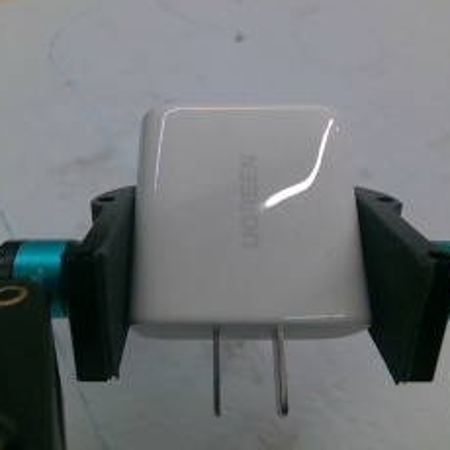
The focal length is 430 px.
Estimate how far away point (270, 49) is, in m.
0.225
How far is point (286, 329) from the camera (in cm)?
8.7
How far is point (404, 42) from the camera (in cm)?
23.0
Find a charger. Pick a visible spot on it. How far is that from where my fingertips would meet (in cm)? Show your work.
Where the fingertips would meet: pixel (239, 243), depth: about 11.4 cm
Charger: pixel (247, 272), depth: about 8.9 cm
Forward = object depth - fingertip depth = 8.9 - 11.4 = -2.5 cm
Right of the fingertips: about 0.0 cm
Down from the fingertips: about 0.5 cm
Total distance = sqrt(forward^2 + right^2 + down^2) = sqrt((-2.5)^2 + 0.0^2 + 0.5^2) = 2.5 cm
